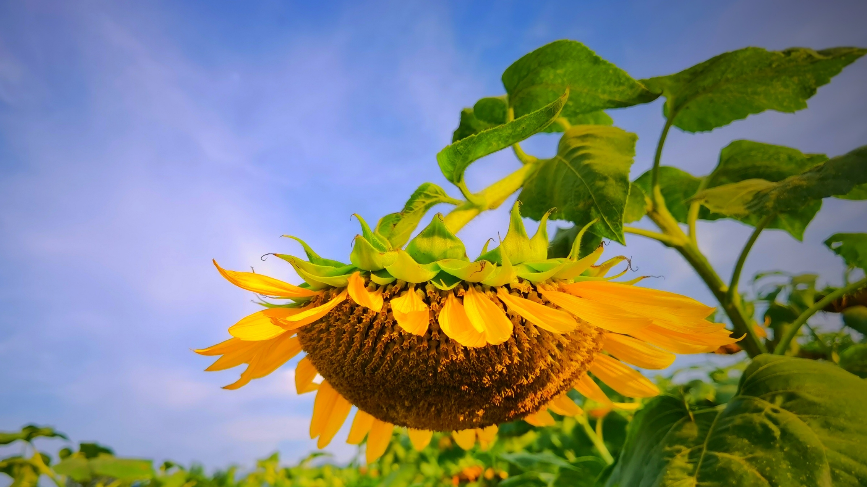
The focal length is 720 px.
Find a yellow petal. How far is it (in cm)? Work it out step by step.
Pixel: (640, 299)
Edges: (565, 286), (715, 310)
Size in the image = sqrt((715 - 565)^2 + (310 - 286)^2) = 152 px
Physical size ≈ 7.6 cm
Distance = focal length * physical size / size in the image = 720 * 7.6 / 152 = 36.0 cm
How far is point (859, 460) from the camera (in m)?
0.304
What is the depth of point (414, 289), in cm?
34.3
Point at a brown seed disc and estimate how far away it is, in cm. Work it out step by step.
Pixel: (441, 365)
Edges: (302, 348), (580, 375)
Size in the image = sqrt((580 - 302)^2 + (375 - 348)^2) = 279 px
Physical size ≈ 14.3 cm
Distance = focal length * physical size / size in the image = 720 * 14.3 / 279 = 36.9 cm
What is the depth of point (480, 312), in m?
0.337
